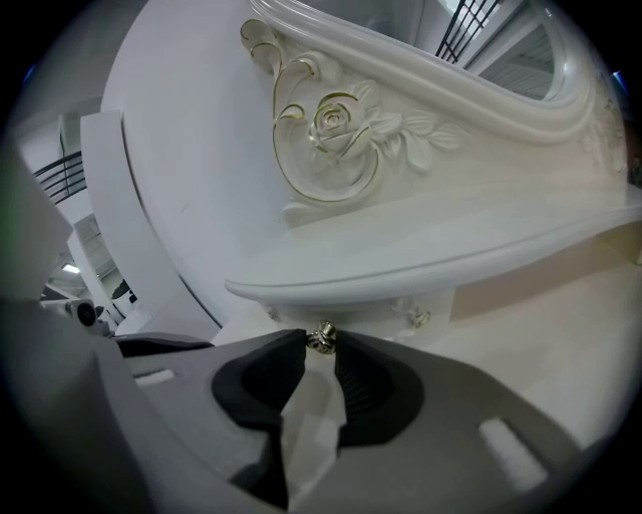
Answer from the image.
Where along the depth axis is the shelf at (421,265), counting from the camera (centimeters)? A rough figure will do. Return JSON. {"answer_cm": 5}
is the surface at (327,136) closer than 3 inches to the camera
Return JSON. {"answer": false}
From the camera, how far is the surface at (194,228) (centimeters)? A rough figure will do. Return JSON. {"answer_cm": 36}
